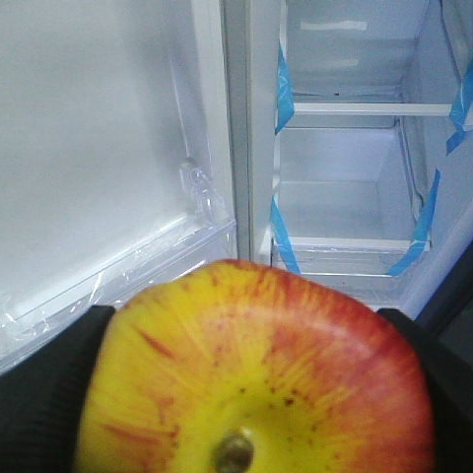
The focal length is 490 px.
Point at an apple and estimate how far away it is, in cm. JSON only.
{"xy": [238, 367], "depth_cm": 8.1}
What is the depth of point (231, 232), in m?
0.496
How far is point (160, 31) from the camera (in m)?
0.368
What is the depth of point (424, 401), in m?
0.084
